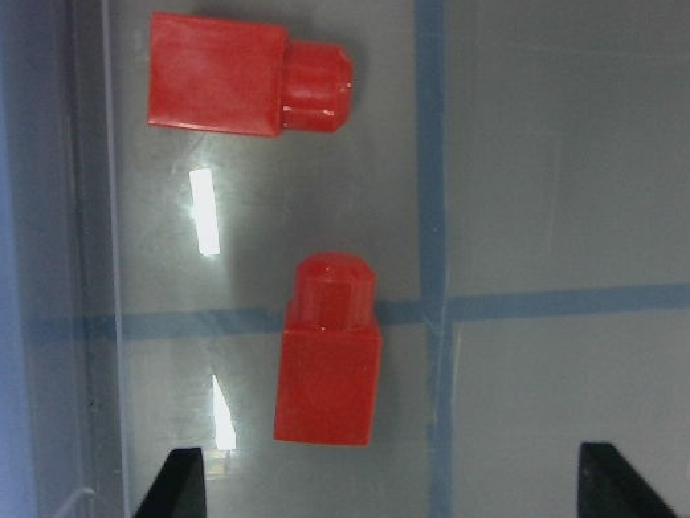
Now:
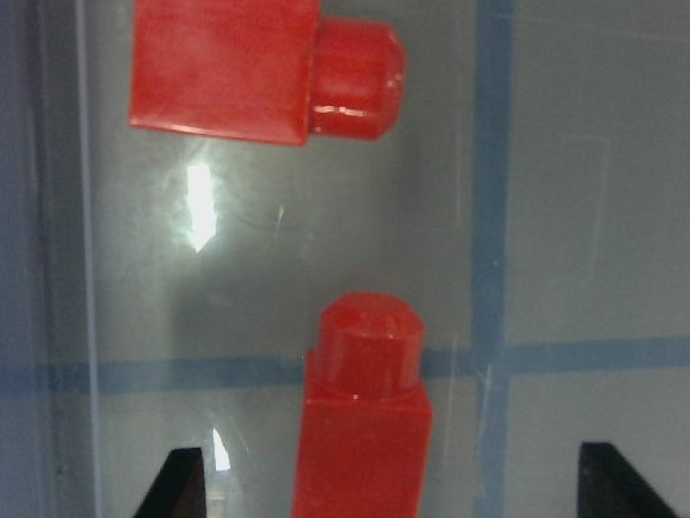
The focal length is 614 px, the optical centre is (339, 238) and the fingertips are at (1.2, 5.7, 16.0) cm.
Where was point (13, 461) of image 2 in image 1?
[57, 392]
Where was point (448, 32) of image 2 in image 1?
[391, 48]
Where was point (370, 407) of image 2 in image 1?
[332, 335]
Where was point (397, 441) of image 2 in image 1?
[354, 361]
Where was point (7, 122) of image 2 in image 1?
[51, 124]
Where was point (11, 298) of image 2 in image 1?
[55, 262]
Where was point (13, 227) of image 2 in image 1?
[56, 205]
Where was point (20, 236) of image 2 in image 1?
[61, 213]
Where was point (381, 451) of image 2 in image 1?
[342, 369]
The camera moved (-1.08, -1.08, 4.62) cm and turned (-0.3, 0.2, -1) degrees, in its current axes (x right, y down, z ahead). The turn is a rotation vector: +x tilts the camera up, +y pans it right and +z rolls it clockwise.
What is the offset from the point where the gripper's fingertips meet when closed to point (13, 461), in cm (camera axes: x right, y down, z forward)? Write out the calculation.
In image 1: (57, 392)
Lens distortion: small
Corrected for the turn = (57, 392) rotated by (0.3, -0.2, 1) degrees = (52, 384)
Parallax in y = 384 - 461 = -77 px
Pixels from centre = 384 - 238 = 146 px
Depth = (focal length * move down - pixels from centre * move ahead) / parallax = (614 * (-1.08) - 146 * 4.62) / (-77) = (-663.12 - 674.52) / (-77) = -1337.64 / (-77) = 17.4 cm
Right of the camera = (x - centre x) * depth / focal length = (13 - 339) * 17.4 / 614 = -9.2 cm
Down from the camera = (y - centre y) * depth / focal length = (461 - 238) * 17.4 / 614 = 6.3 cm
From the fingertips = (right, down, depth) - fingertips = (-9.2, 6.3, 17.4) - (1.2, 5.7, 16.0) = (-10.4, 0.6, 1.4) cm
Would the fingertips close on that exact spot? no
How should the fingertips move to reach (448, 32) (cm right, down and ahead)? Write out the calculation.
In image 1: (391, 48)
Lens distortion: small
Corrected for the turn = (391, 48) rotated by (0.3, -0.2, 1) degrees = (392, 45)
Parallax in x = 392 - 448 = -56 px
Pixels from centre = 392 - 339 = 53 px
Depth = (focal length * move right - pixels from centre * move ahead) / parallax = (614 * (-1.08) - 53 * 4.62) / (-56) = (-663.12 - 244.86) / (-56) = -907.98 / (-56) = 16.2 cm
Right of the camera = (x - centre x) * depth / focal length = (448 - 339) * 16.2 / 614 = 2.9 cm
Down from the camera = (y - centre y) * depth / focal length = (32 - 238) * 16.2 / 614 = -5.4 cm
From the fingertips = (right, down, depth) - fingertips = (2.9, -5.4, 16.2) - (1.2, 5.7, 16.0) = (1.7, -11.1, 0.2) cm
Would the fingertips close on that exact spot? no
